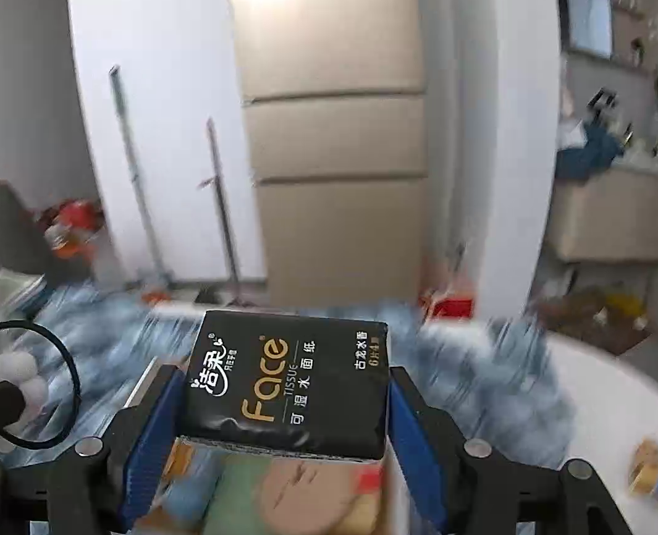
> What's the camera's distance to pixel (481, 131)? Report lengths in mm. Tell me briefly.
The camera is separated from pixel (481, 131) by 1228 mm.
> Please give distance of pixel (183, 322) from pixel (448, 227). Report lengths in mm. Tell me briefly.
The 3D distance between pixel (183, 322) and pixel (448, 227) comes to 1492 mm.
> What's the distance from my viewpoint to pixel (183, 322)? Report lengths in mm. Tell me briefly.
The camera depth at pixel (183, 322) is 473 mm.
> Find the real distance, not the image one, between pixel (561, 112) and pixel (367, 52). Report lengths in mm. Tell me briefly.
Pixel (561, 112) and pixel (367, 52) are 708 mm apart.
> Which is nearer to the camera, would you say: pixel (448, 227) or pixel (273, 46)? Answer in a sentence.
Of pixel (448, 227) and pixel (273, 46), the camera is closer to pixel (273, 46).
> Let me know how far beyond pixel (367, 52) pixel (470, 75) sits along the viewing direction. Report lengths in mm. Answer in a sentence.
From the viewpoint, pixel (470, 75) is farther than pixel (367, 52) by approximately 307 mm.
